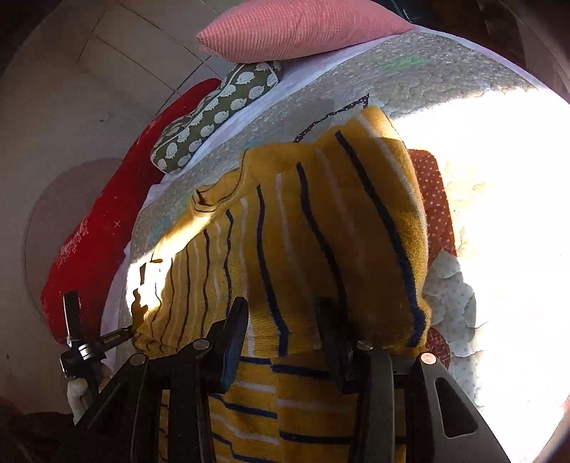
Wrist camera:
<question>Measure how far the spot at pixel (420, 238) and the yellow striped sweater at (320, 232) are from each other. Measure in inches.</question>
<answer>~2.3 inches</answer>
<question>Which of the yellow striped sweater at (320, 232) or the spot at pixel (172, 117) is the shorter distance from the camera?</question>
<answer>the yellow striped sweater at (320, 232)</answer>
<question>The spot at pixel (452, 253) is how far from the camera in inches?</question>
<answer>~3.9 inches</answer>
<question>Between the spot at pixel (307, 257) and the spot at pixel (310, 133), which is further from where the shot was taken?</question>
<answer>the spot at pixel (310, 133)</answer>
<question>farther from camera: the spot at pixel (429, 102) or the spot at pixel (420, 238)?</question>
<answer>the spot at pixel (429, 102)</answer>
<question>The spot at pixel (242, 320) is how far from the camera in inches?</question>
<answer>~4.1 inches</answer>
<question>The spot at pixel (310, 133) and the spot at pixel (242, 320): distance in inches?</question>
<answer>~8.1 inches</answer>
